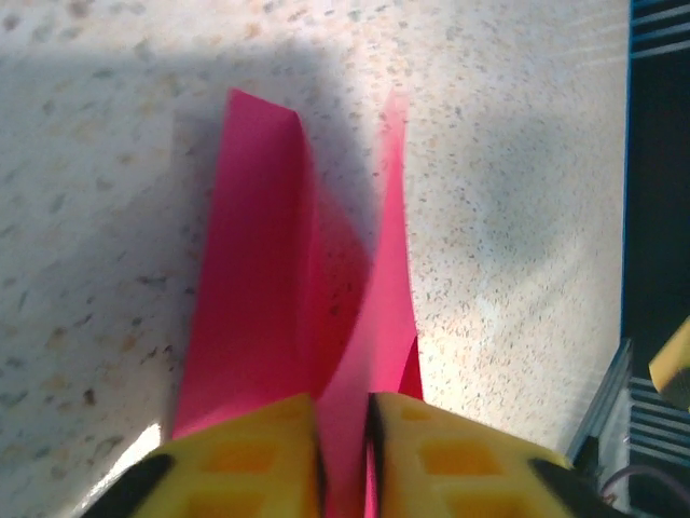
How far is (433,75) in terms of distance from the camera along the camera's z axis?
17.0 cm

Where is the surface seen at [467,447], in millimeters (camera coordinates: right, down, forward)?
(20, 31, 68)

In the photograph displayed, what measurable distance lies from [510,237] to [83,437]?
0.221 meters

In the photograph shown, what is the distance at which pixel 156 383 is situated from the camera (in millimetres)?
95

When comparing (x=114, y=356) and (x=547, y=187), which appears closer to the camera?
(x=114, y=356)

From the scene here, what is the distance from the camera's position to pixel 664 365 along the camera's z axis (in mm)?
161

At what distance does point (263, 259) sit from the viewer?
0.368 ft

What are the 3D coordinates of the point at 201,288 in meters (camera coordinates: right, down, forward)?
(-0.034, 0.007, 0.100)

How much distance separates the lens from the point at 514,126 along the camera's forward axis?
236 millimetres

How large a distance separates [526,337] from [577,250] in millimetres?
122

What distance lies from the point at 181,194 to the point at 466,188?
140 millimetres

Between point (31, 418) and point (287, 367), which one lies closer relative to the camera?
point (31, 418)

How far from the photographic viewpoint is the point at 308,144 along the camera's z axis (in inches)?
4.87

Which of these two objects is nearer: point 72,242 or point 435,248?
point 72,242

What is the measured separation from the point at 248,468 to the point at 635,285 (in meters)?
0.641

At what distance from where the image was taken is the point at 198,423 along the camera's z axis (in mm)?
102

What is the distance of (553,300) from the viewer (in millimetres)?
309

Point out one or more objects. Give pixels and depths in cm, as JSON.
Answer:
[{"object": "sheet", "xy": [259, 280], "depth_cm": 11.2}]
